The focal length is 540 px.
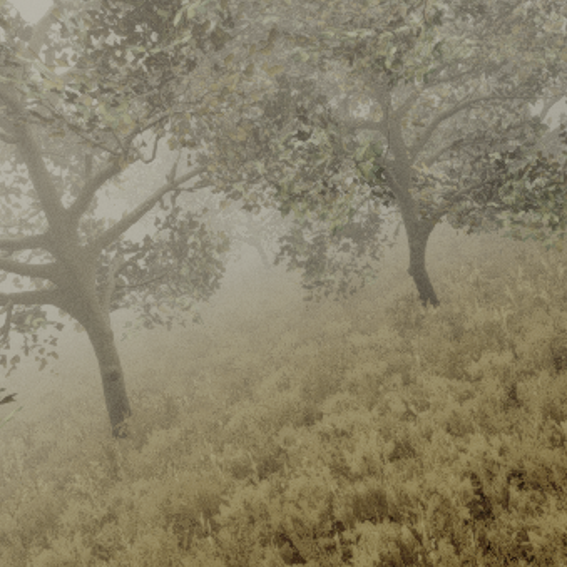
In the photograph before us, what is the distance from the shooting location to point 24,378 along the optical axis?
20576 mm

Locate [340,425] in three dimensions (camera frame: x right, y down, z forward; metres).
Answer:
(0.70, 1.68, 6.54)

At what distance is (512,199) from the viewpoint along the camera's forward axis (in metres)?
8.45

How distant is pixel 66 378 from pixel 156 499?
38.7 ft

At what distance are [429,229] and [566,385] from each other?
518 cm

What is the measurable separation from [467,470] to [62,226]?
7.38m

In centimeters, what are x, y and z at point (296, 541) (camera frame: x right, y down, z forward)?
(13, 225, 490)

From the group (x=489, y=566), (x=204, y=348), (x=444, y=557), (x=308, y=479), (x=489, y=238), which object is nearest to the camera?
(x=444, y=557)

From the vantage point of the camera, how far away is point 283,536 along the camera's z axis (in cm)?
556

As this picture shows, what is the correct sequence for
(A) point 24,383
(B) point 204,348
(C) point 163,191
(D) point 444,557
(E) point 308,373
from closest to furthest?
(D) point 444,557 < (E) point 308,373 < (C) point 163,191 < (B) point 204,348 < (A) point 24,383

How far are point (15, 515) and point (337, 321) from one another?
21.0 ft

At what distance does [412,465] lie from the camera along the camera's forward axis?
207 inches

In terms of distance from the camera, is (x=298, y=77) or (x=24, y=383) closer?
(x=298, y=77)

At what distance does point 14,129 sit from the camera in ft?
26.9

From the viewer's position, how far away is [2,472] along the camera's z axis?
946 centimetres

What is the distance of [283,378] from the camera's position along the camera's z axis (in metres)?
10.1

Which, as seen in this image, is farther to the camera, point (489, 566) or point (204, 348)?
point (204, 348)

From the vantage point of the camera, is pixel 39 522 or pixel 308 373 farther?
pixel 308 373

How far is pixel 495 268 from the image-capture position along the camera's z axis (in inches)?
469

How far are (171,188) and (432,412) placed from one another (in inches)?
234

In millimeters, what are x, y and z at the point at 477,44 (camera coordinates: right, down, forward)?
(3556, -4383, 9306)

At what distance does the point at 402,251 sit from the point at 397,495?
16151mm

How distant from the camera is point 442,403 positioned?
21.5 feet
